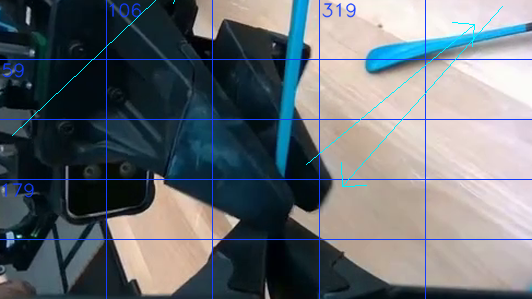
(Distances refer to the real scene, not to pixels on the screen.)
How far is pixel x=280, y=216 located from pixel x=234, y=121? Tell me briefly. 2.6 centimeters
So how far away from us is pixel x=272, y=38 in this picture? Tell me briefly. It's 14.9 centimeters away.
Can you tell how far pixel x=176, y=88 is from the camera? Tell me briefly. Maybe 8.9 centimeters.
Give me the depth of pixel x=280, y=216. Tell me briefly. 8.6 centimeters, roughly.
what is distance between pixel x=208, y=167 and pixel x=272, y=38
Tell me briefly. approx 8.0 centimeters
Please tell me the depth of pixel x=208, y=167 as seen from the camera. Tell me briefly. That's 9.0 centimeters.
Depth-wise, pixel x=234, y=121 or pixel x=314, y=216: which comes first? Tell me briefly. Pixel x=234, y=121, by the look of it.
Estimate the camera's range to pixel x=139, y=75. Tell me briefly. Around 10.2 centimeters.
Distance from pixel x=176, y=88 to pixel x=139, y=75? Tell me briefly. Close to 2.0 centimeters.
